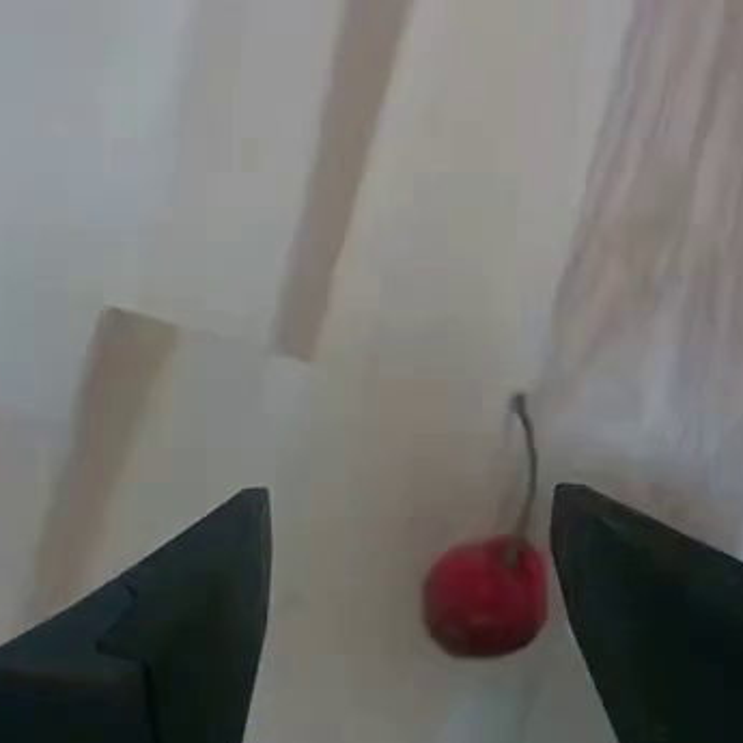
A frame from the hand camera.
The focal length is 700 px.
- How about the red cherry, does it exceed 2 in across? (Y/N)
- N.
- Give me the depth of the red cherry. I need it in inches. Reply in plain English.
- Depth: 4.9 in.
